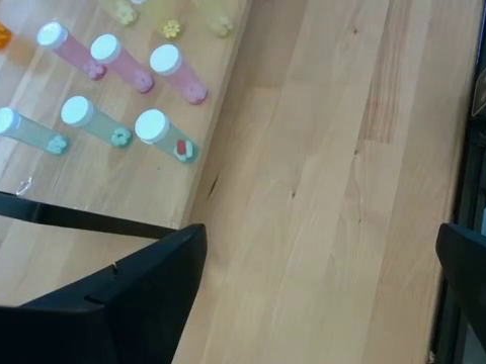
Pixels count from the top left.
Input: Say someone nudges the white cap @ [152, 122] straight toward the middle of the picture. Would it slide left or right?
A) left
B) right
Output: B
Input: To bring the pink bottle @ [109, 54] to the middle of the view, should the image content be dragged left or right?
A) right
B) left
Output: A
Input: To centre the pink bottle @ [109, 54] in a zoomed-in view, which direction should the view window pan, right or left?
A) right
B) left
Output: B
